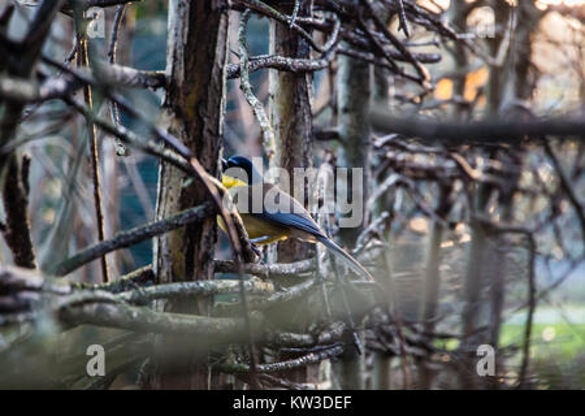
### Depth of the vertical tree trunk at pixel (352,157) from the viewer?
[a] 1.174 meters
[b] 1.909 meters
[a] 1.174 meters

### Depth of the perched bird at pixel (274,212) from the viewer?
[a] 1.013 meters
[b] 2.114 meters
[a] 1.013 meters

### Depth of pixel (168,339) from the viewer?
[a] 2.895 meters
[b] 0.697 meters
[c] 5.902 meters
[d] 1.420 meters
[b] 0.697 meters

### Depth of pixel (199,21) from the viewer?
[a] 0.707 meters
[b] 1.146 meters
[a] 0.707 meters

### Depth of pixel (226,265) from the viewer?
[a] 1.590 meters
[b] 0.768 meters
[b] 0.768 meters

